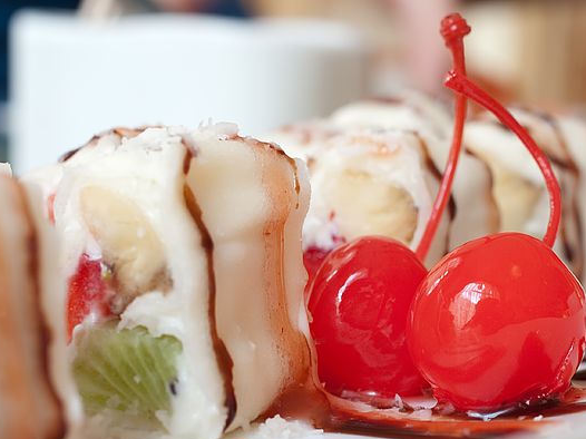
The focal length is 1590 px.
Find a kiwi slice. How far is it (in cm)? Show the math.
Pixel: (126, 371)
Opposite edges: (77, 351), (172, 391)
Apparent size = √((172 - 77)² + (391 - 351)²) = 103 px
Real size ≈ 1.2 cm
Depth = focal length · real size / apparent size = 1590 · 1.2 / 103 = 18.5 cm
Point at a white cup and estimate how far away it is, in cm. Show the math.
Pixel: (169, 75)
Opposite edges: (12, 85), (367, 61)
Apparent size = √((367 - 12)² + (85 - 61)²) = 356 px
Real size ≈ 7.4 cm
Depth = focal length · real size / apparent size = 1590 · 7.4 / 356 = 33.1 cm
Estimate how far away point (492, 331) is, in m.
0.189
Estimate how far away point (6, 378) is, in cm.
16.5
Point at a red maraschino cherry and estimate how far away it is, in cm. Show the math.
Pixel: (497, 301)
Opposite edges: (460, 17), (500, 408)
Apparent size = √((500 - 460)² + (408 - 17)²) = 393 px
Real size ≈ 4.7 cm
Depth = focal length · real size / apparent size = 1590 · 4.7 / 393 = 19.0 cm
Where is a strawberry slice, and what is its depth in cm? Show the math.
Pixel: (87, 293)
Opposite edges: (68, 341), (95, 259)
Apparent size = √((95 - 68)² + (341 - 259)²) = 86 px
Real size ≈ 1.0 cm
Depth = focal length · real size / apparent size = 1590 · 1.0 / 86 = 18.5 cm
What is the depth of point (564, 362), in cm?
19.0
